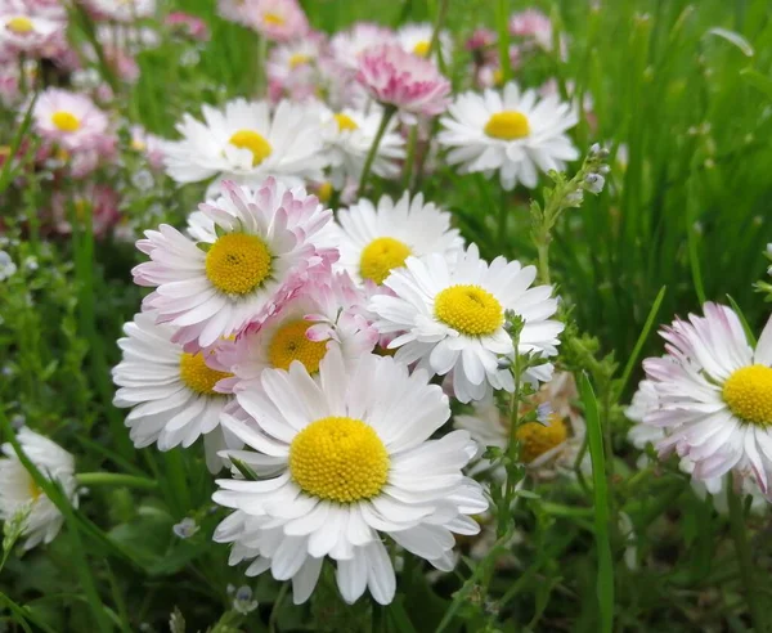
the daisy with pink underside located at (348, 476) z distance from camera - 13.2cm
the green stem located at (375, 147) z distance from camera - 20.3cm
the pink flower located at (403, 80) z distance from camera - 19.3cm
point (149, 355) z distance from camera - 15.1cm
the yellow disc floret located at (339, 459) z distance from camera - 13.3cm
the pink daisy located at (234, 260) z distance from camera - 14.4cm
